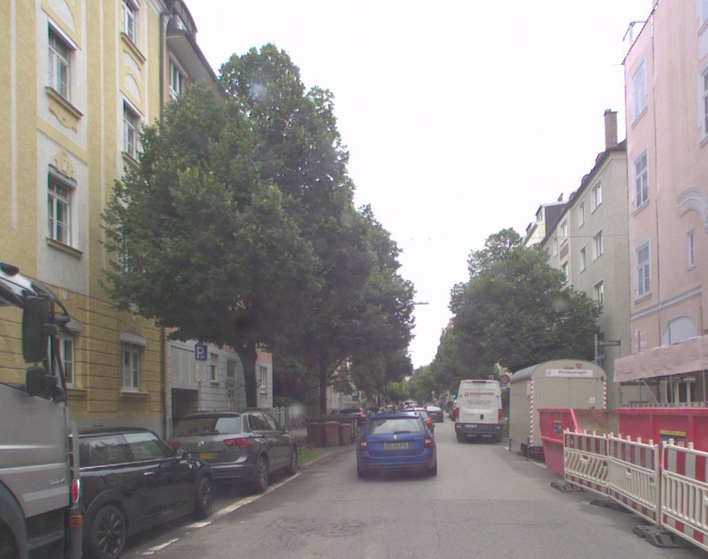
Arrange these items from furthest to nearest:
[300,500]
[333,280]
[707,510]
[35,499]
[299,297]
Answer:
[299,297], [333,280], [300,500], [707,510], [35,499]

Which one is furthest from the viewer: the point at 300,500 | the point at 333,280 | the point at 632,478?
the point at 333,280

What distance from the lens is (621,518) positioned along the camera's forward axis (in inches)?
273

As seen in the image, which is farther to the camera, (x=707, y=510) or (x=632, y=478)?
(x=632, y=478)

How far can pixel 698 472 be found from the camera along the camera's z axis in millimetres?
5246

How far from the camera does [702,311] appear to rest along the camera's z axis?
16762 mm

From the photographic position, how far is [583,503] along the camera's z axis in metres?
8.15

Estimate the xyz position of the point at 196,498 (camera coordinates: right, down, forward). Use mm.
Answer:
(-2278, 3101, 7854)

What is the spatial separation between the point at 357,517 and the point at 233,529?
1702mm

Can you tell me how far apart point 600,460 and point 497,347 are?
19.6 m

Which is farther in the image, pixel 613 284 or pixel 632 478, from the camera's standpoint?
pixel 613 284

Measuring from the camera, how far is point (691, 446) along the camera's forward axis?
226 inches

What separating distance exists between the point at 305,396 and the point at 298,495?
36670mm

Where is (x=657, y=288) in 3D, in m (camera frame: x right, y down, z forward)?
(11.03, 0.35, 20.36)

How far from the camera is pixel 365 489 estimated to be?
32.9ft

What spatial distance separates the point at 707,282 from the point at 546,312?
17.5 metres

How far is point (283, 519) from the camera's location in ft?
24.8

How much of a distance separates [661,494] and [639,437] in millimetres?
1473

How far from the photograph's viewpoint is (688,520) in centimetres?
535

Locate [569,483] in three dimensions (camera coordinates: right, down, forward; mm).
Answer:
(3942, 3646, 9663)

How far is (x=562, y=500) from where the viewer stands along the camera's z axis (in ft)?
27.5

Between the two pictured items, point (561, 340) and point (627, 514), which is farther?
point (561, 340)

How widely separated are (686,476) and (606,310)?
2640 cm
